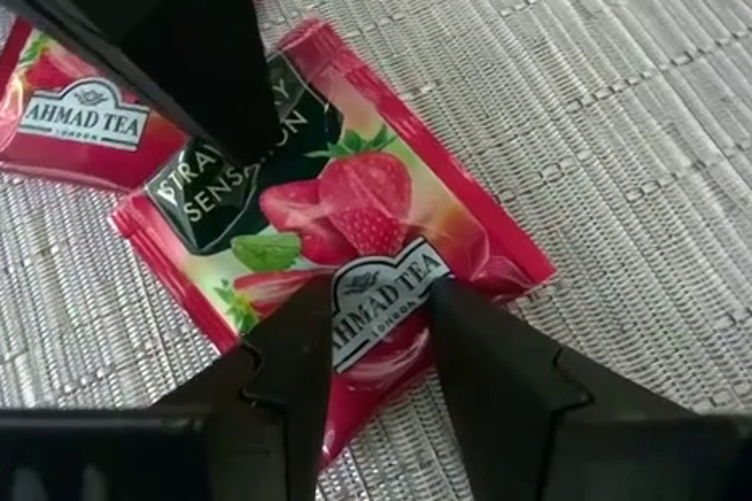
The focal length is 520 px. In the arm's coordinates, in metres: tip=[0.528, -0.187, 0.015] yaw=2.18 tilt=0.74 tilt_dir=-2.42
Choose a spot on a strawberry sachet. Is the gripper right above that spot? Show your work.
Strawberry sachet: pixel (342, 227)
Where the gripper would land: (394, 307)
Offset right in the picture ~ -0.011 m
Offset up in the picture ~ 0.015 m
Picture right, in the arm's axes = (cos(yaw), sin(yaw)) = (cos(2.18), sin(2.18)) = (-0.572, 0.820)
Picture up, in the arm's axes = (-sin(yaw), cos(yaw)) = (-0.820, -0.572)
Move = offset right * picture right + offset up * picture up = -0.011 * (-0.572, 0.820) + 0.015 * (-0.820, -0.572) = (-0.006, -0.018) m
Target = tip + move = (0.528, -0.187) + (-0.006, -0.018) = (0.522, -0.205) m
Distance to move = sqrt((-0.006)**2 + (-0.018)**2) = 0.019 m
Lined up (within 0.02 m)? 0.019 < 0.02, so yes
